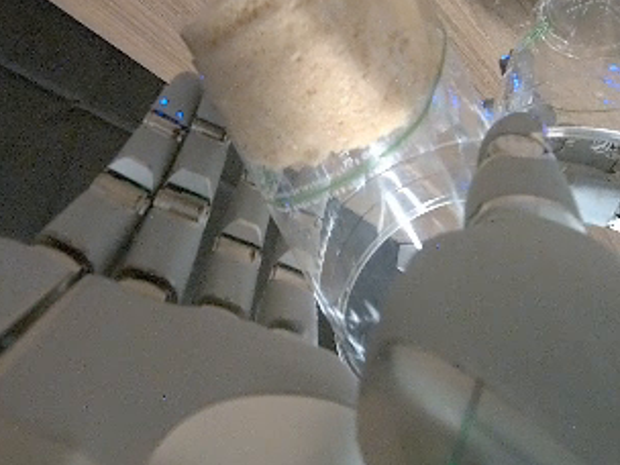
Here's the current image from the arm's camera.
The distance from the camera to the sugar seen at column 296, row 43 is 9.3cm.
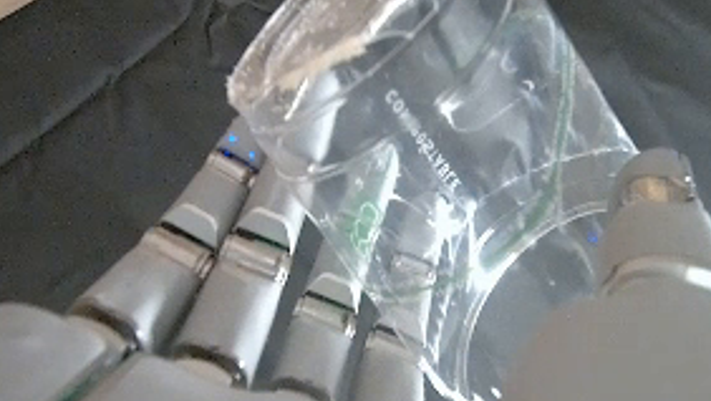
The distance from the camera to the plastic cup seen at column 432, row 92 is 10.3cm.
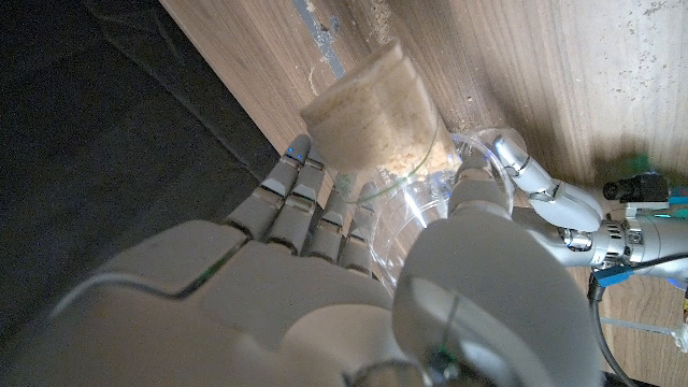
The distance from the camera to the tilted plastic cup seen at column 375, row 128 is 9.8cm.
